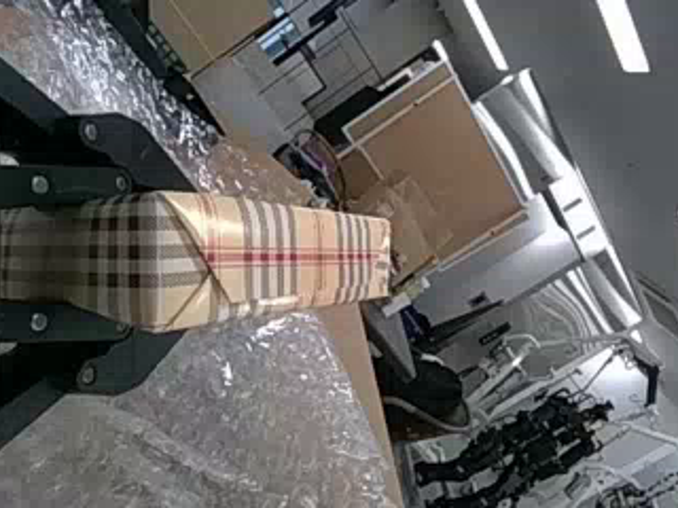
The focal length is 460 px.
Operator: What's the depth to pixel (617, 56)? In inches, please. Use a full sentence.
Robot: Pixel (617, 56) lies at roughly 115.2 in from the camera.
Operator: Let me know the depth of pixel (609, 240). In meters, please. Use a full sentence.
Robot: Pixel (609, 240) is at a depth of 4.696 m.
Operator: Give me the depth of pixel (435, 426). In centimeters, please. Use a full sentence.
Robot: The z-distance from the camera to pixel (435, 426) is 179.4 cm.
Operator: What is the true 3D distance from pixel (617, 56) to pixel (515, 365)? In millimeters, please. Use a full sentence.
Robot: The distance separating pixel (617, 56) and pixel (515, 365) is roughly 2342 mm.
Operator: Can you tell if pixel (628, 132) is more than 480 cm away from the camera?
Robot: No.
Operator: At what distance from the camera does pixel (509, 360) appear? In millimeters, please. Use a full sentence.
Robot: Seen from the camera, pixel (509, 360) lies at a depth of 3541 mm.
